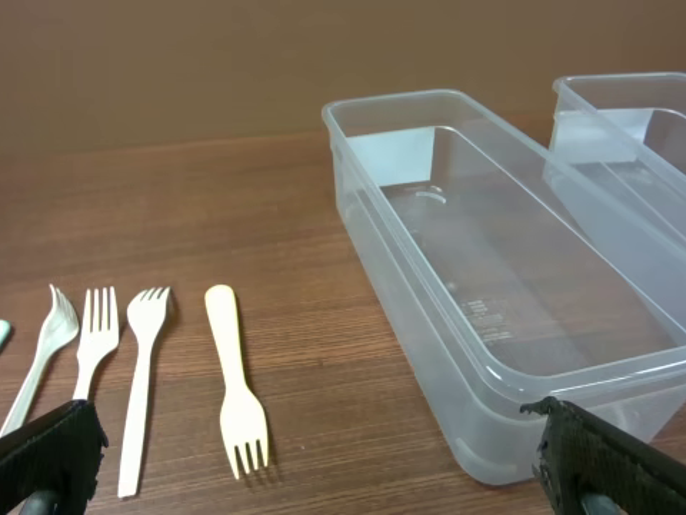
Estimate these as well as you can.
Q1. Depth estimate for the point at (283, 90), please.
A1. 22.2in

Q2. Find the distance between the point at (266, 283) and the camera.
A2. 14.4in

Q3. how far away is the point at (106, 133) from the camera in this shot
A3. 22.0in

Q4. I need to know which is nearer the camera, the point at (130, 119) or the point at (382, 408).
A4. the point at (382, 408)

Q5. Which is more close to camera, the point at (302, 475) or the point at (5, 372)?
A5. the point at (302, 475)

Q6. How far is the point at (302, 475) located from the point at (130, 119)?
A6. 19.0in

